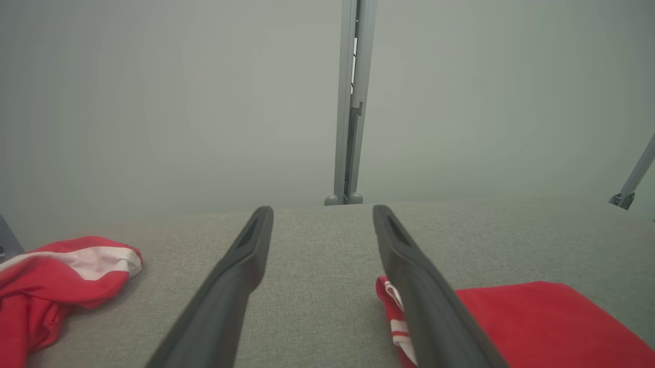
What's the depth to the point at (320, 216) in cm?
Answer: ~41.7 cm
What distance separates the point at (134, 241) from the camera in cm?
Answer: ~35.5 cm
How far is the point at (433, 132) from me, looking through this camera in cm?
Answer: ~70.6 cm
